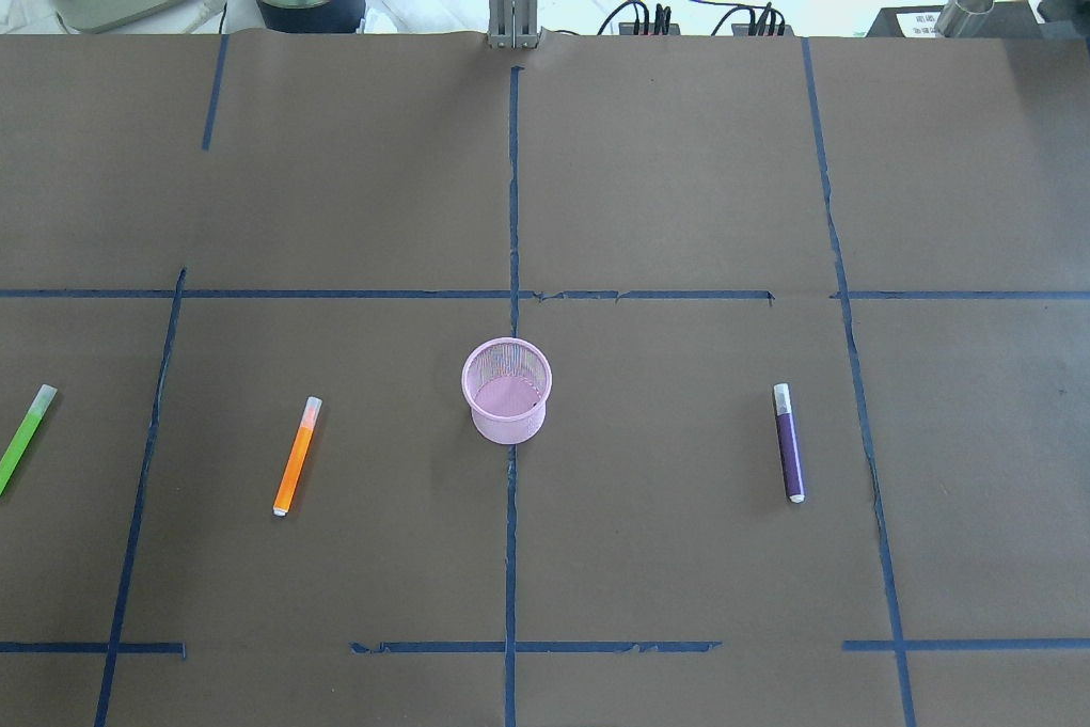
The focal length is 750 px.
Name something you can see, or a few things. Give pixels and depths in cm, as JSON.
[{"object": "purple highlighter pen", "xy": [790, 454], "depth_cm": 82.4}, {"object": "aluminium frame post", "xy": [512, 24], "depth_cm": 99.0}, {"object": "blue pot with lid", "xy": [295, 16], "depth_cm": 109.9}, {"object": "steel cup", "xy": [954, 20], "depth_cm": 108.1}]
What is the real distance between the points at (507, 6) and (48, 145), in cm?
62.5
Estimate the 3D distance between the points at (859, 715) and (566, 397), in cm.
43.7
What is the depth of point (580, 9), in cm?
119.6
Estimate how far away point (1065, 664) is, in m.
0.756
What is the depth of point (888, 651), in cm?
75.8
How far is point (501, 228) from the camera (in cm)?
93.0
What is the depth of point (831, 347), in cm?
87.6
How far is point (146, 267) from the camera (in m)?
0.902
